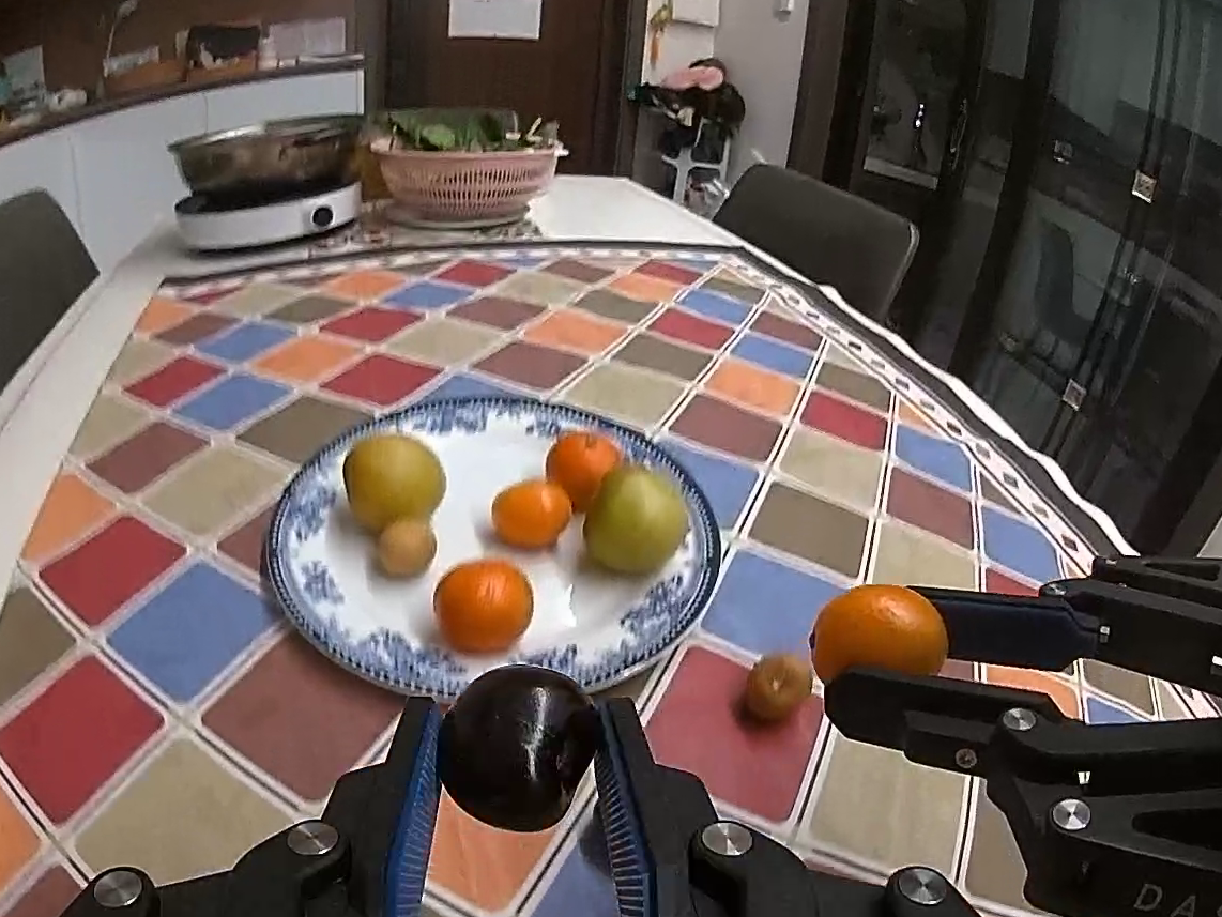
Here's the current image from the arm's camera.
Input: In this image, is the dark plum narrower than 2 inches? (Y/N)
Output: Y
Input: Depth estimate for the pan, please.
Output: 25.3 inches
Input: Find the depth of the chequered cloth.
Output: 11.3 inches
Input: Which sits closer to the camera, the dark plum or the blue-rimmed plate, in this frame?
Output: the dark plum
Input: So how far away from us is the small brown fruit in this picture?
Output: 9.3 inches
